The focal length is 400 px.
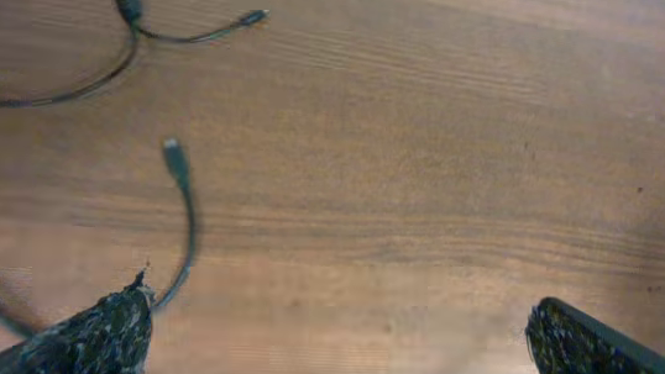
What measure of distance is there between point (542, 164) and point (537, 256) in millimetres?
89

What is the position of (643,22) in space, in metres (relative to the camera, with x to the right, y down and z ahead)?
(0.381, -0.201, 0.464)

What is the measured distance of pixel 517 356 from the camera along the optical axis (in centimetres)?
30.3

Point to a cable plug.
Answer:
(173,153)

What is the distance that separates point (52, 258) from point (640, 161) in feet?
1.694

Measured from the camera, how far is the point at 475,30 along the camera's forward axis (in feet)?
1.345

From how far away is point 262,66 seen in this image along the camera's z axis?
351 mm

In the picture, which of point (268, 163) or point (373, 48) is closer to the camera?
point (268, 163)

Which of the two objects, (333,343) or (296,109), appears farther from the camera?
(296,109)

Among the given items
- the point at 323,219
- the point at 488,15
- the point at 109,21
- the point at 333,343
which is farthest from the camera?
the point at 488,15

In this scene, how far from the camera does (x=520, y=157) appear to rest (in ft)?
1.197

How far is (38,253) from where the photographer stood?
27.2 cm

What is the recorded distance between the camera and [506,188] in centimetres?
35.0

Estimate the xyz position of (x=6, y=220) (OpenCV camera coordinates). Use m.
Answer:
(-0.217, 0.022, 0.276)

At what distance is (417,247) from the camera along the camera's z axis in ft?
1.044

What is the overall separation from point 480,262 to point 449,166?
0.281 ft

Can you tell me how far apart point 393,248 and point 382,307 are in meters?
0.046

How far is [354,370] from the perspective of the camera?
0.921ft
